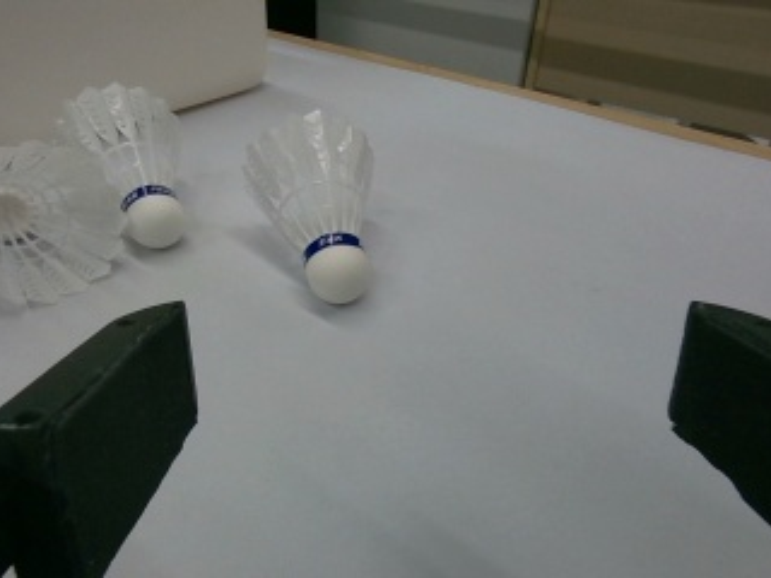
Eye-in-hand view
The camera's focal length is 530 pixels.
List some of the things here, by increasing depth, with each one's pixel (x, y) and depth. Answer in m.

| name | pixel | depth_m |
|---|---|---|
| white shuttlecock | [309, 174] | 0.221 |
| white shuttlecock | [136, 138] | 0.248 |

